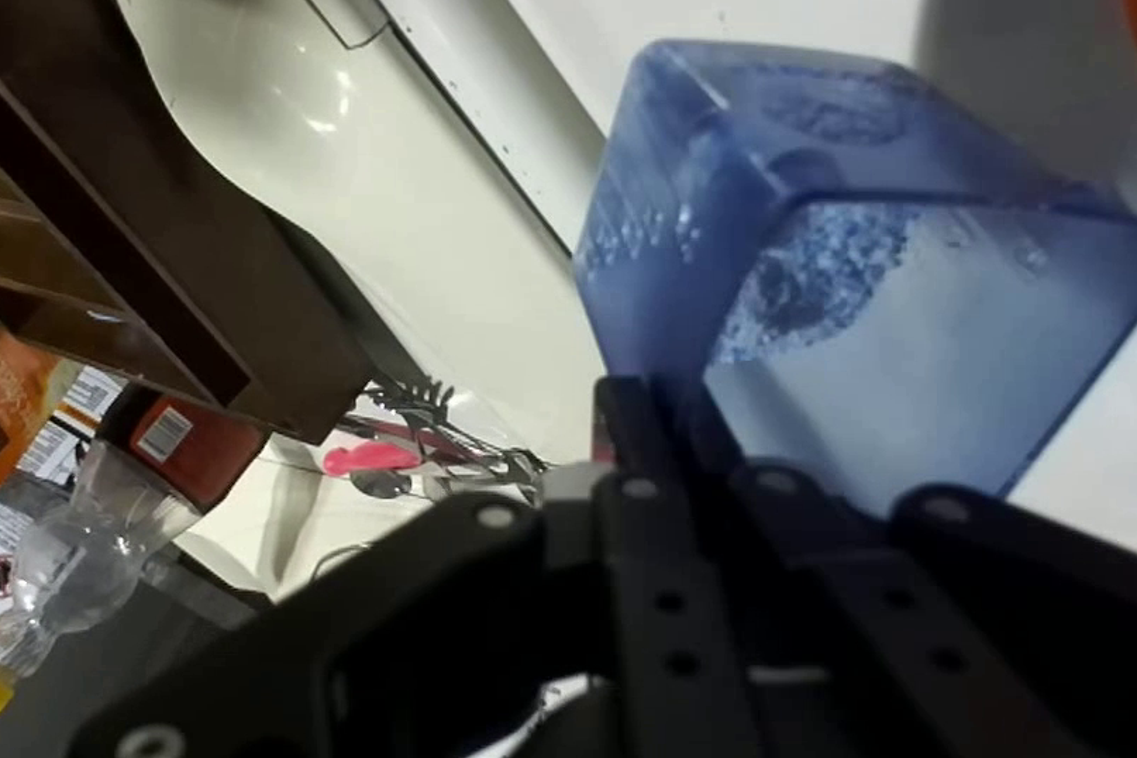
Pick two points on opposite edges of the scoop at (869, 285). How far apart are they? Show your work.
Actual span ≈ 8.3 cm
Edges: (608, 140), (1078, 402)
Span in the image = sqrt((1078 - 608)^2 + (402 - 140)^2) = 538 px
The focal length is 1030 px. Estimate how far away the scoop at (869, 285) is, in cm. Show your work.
Depth = focal length * actual span / span in the image = 1030 * 8.3 / 538 = 15.9 cm
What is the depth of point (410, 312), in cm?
44.2
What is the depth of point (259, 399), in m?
0.511
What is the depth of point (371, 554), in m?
0.113
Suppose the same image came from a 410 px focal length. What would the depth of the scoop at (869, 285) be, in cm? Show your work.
Depth = focal length * actual span / span in the image = 410 * 8.3 / 538 = 6.3 cm
